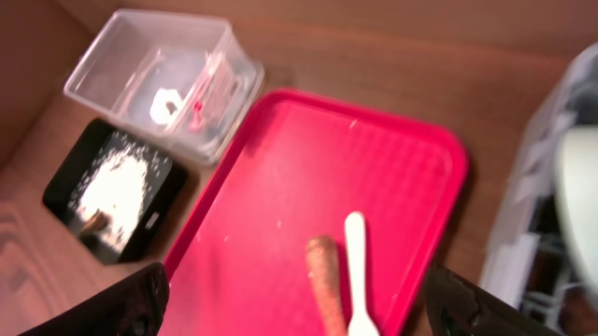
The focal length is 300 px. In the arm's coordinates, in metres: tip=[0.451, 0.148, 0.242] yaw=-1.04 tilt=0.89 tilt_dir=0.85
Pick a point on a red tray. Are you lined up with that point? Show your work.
Red tray: pixel (327, 159)
Going straight down, the gripper lands at: (383, 290)
Gap right in the picture ≈ -0.055 m
Gap up in the picture ≈ 0.157 m
Picture right, in the arm's axes = (cos(yaw), sin(yaw)) = (cos(-1.04), sin(-1.04)) = (0.506, -0.862)
Picture up, in the arm's axes = (-sin(yaw), cos(yaw)) = (0.862, 0.506)
Move = gap right × picture right + gap up × picture up = -0.055 × (0.506, -0.862) + 0.157 × (0.862, 0.506) = (0.108, 0.127) m
Goal = tip + move = (0.451, 0.148) + (0.108, 0.127) = (0.559, 0.275) m
Distance to move = √(0.108² + 0.127²) = 0.167 m
Lined up (within 0.02 m)? 0.167 ≥ 0.02, so no
